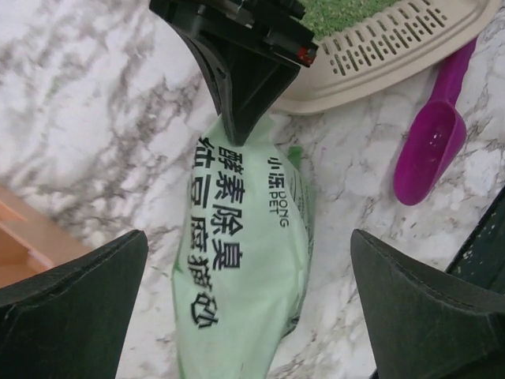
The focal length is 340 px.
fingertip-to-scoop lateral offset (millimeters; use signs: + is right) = +204
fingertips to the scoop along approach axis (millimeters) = 214
